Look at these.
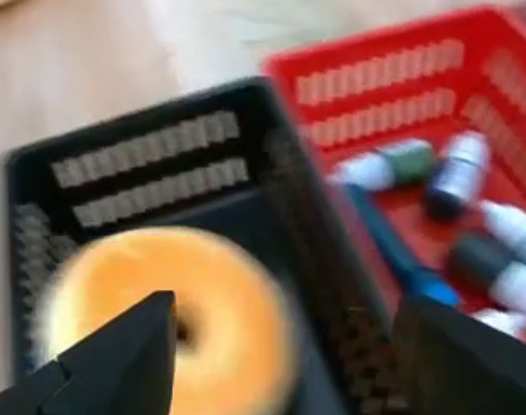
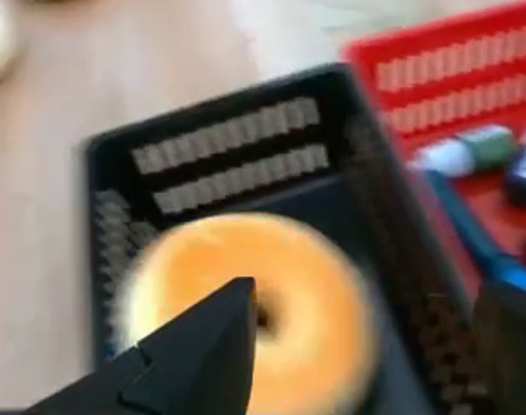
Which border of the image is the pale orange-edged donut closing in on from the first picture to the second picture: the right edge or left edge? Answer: Right edge
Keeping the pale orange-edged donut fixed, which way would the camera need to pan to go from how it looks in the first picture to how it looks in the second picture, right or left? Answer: Left
